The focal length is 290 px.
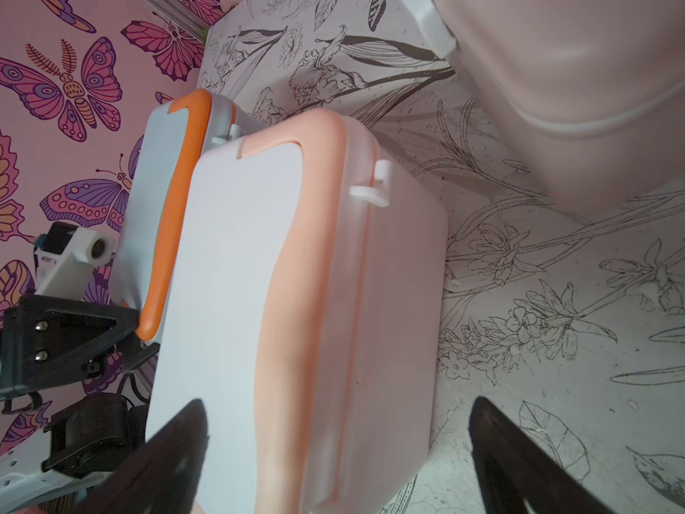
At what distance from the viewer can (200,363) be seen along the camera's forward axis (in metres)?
0.172

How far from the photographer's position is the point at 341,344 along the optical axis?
132 millimetres

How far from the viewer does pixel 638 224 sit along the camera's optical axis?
0.176 m

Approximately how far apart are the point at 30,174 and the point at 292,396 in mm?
739

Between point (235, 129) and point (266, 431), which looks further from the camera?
point (235, 129)

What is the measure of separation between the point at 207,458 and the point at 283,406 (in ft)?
0.239

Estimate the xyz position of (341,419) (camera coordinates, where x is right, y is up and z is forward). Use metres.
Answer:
(-0.001, -0.069, 0.134)

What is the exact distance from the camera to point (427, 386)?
0.223m

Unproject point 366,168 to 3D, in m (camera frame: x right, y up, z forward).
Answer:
(0.011, 0.040, 0.140)

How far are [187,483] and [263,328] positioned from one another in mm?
57

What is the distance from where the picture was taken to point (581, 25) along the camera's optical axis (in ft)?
0.256

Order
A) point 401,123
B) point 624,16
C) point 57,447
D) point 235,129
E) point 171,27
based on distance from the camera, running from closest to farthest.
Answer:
point 624,16 < point 235,129 < point 401,123 < point 57,447 < point 171,27

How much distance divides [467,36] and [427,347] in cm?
17.8

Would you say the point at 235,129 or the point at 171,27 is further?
the point at 171,27

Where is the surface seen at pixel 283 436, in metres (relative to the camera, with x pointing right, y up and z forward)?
(-0.024, -0.067, 0.118)

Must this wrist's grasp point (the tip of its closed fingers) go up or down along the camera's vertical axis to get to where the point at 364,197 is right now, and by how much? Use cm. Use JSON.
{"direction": "up", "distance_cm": 7.6}

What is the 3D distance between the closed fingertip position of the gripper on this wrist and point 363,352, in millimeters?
51

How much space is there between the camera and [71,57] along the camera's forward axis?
21.95 inches

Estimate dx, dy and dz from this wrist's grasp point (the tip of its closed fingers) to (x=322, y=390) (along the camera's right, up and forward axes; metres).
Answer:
(-0.007, -0.004, 0.029)

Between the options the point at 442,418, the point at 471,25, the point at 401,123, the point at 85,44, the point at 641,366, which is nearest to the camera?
the point at 471,25

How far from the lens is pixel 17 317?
0.211 meters

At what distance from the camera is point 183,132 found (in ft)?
0.848

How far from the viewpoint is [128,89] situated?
2.075 feet

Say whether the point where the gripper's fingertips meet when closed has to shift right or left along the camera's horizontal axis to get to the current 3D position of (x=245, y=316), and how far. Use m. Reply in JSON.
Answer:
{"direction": "left", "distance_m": 0.049}

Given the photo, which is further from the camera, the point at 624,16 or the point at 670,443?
the point at 670,443

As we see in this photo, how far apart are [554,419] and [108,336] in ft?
1.069
